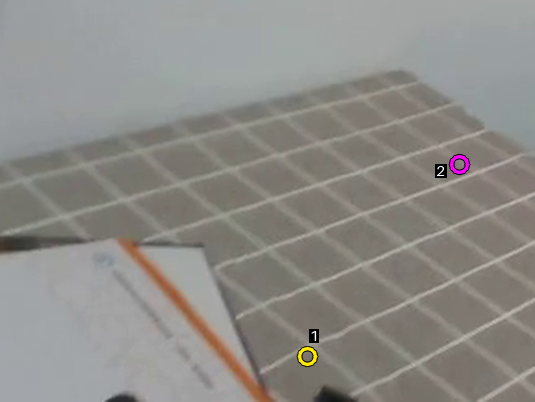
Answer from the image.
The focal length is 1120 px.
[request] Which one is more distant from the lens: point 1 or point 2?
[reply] For point 1 versus point 2, the deeper object is point 2.
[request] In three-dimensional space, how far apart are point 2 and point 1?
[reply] Point 2 and point 1 are 29.1 cm apart.
